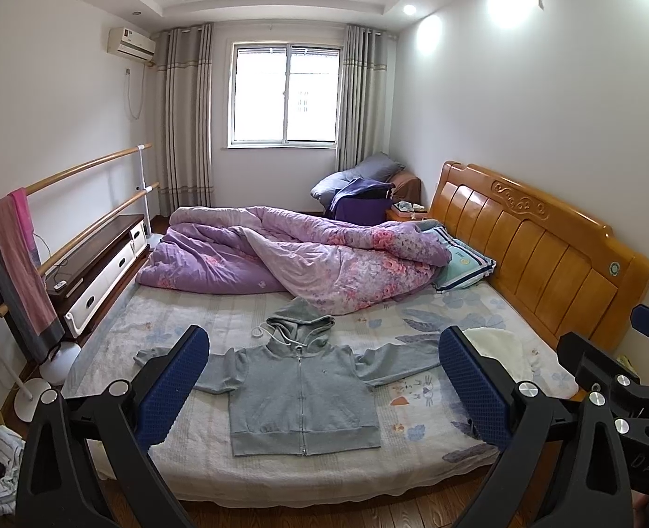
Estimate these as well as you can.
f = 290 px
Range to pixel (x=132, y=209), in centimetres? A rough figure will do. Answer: About 266 cm
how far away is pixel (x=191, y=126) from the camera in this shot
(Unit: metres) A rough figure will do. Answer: About 3.01 m
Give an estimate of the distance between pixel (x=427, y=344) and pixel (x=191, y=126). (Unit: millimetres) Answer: About 3500 mm
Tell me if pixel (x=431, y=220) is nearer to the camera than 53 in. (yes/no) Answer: No
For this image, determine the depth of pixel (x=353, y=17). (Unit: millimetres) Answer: About 2413 mm
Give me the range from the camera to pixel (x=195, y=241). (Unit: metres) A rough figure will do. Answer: About 1.55 m
